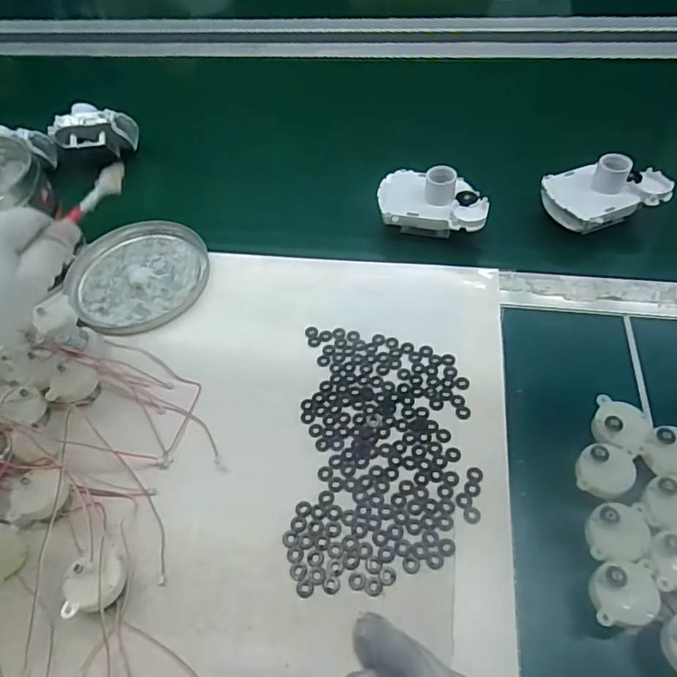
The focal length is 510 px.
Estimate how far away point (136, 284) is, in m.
0.478
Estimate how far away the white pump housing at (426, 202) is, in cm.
48.3
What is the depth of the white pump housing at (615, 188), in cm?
46.7
